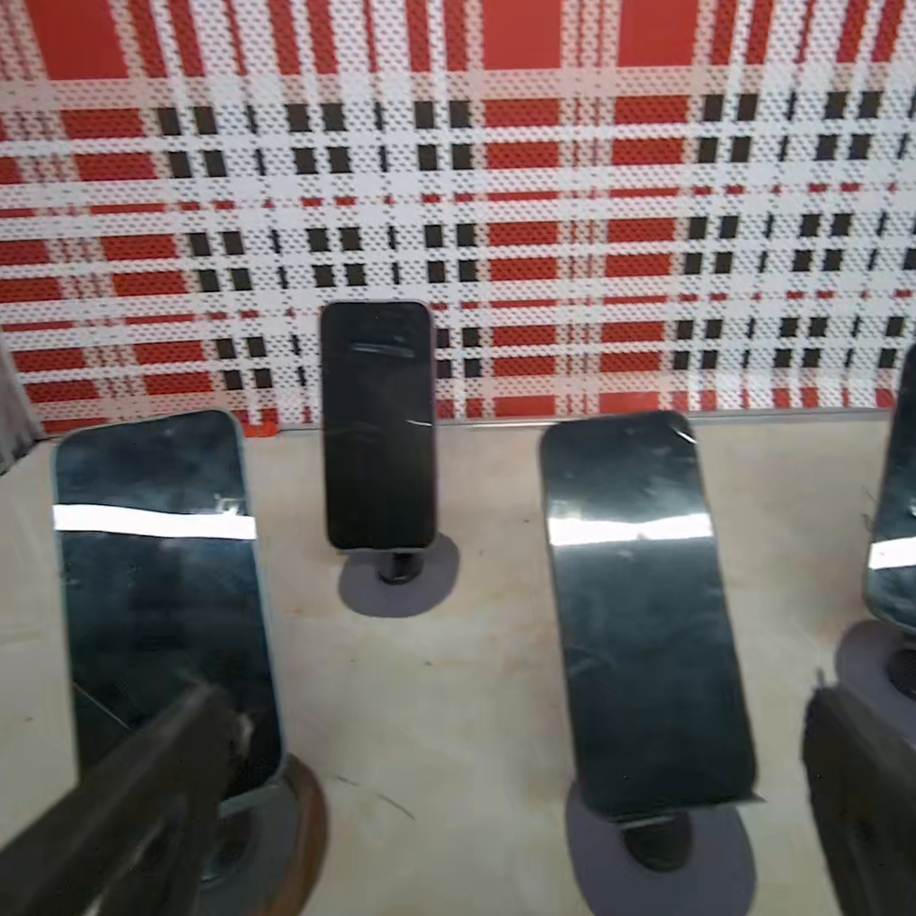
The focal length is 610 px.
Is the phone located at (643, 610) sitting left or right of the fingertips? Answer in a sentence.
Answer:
To reach the phone located at (643, 610), the hand has to go right.
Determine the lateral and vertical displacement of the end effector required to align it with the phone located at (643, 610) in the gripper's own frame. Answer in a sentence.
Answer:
The sideways and vertical offset from the gripper's axis to the phone located at (643, 610) is 56 millimetres right and 106 millimetres down.
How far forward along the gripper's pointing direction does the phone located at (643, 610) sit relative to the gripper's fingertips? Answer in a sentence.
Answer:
Projected onto the approach axis, the distance from the fingertips to the phone located at (643, 610) comes to 123 millimetres.
